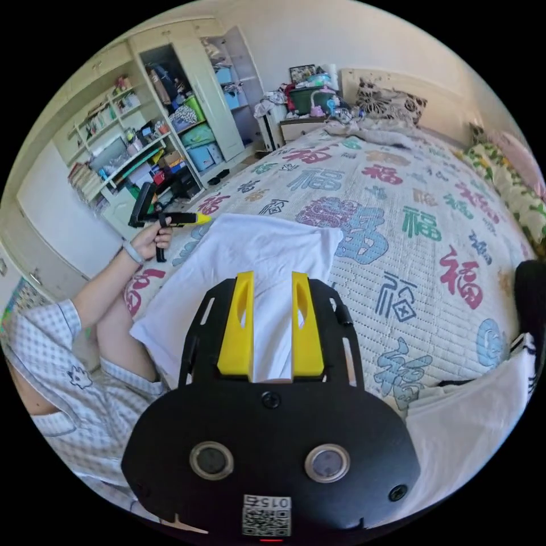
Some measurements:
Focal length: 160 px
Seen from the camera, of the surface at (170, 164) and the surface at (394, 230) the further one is the surface at (170, 164).
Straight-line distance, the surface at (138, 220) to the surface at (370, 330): 20.2 in.
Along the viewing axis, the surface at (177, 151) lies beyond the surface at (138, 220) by 38.6 in.
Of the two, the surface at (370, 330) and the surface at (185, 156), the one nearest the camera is the surface at (370, 330).
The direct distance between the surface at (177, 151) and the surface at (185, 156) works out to 4.4 in.
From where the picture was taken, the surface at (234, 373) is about 2.3 in away.
